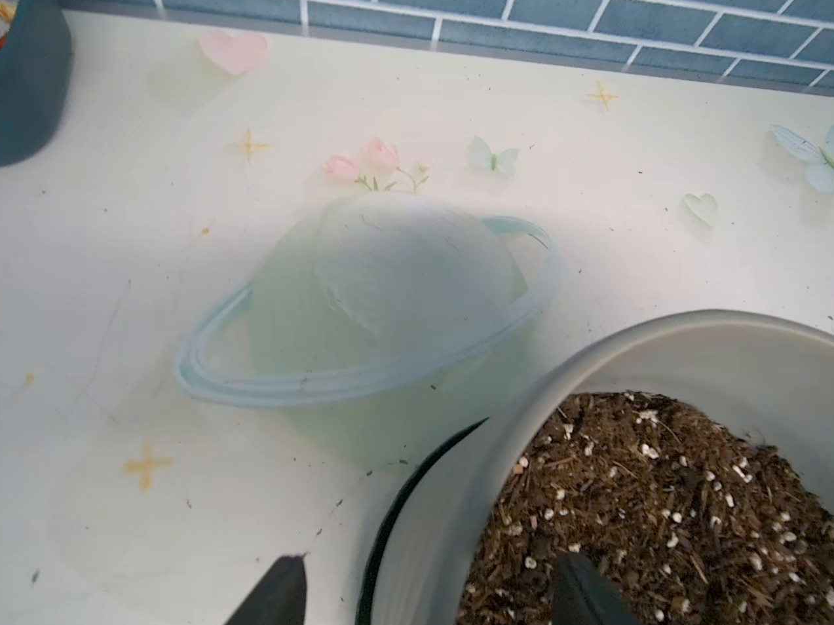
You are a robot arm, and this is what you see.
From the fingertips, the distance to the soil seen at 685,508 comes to 12.5cm.
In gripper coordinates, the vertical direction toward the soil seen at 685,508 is down.
